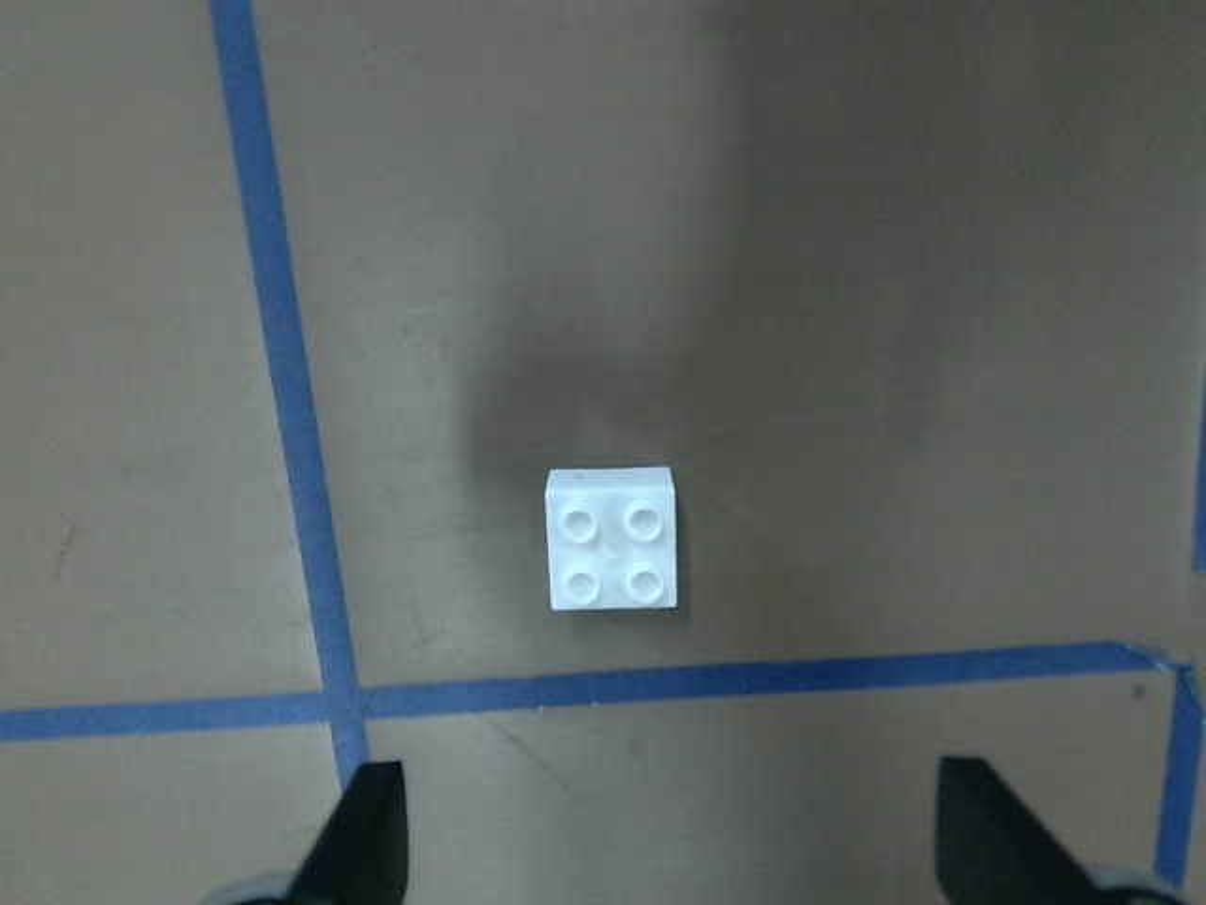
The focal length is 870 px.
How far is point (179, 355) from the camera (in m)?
0.224
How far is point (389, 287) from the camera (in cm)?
21.9
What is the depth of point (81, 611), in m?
0.243
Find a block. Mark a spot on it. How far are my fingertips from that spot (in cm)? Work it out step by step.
Where the fingertips would meet: pixel (675, 768), depth ≈ 16.0 cm
Block: pixel (609, 517), depth ≈ 21.6 cm
Ahead = object depth - fingertip depth = 21.6 - 16.0 = 5.6 cm
Right of the fingertips ≈ -1.2 cm
Down from the fingertips ≈ -4.2 cm
Straight-line distance = sqrt(ahead^2 + right^2 + down^2) = sqrt(5.6^2 + (-1.2)^2 + (-4.2)^2) = 7.1 cm
